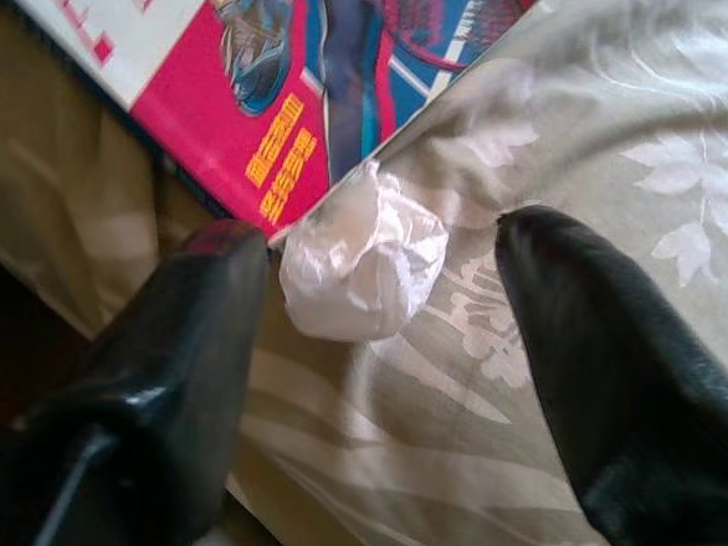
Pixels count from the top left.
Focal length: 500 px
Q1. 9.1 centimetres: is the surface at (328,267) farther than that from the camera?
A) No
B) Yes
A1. B

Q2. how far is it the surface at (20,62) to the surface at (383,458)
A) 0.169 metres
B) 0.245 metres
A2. A

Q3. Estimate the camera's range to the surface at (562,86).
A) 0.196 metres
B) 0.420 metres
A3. A

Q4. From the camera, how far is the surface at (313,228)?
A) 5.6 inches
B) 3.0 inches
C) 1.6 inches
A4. A

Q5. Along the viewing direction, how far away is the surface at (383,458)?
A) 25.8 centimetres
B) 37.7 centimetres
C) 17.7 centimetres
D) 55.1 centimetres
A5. C

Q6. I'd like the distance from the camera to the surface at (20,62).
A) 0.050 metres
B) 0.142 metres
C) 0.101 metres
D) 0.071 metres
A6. B

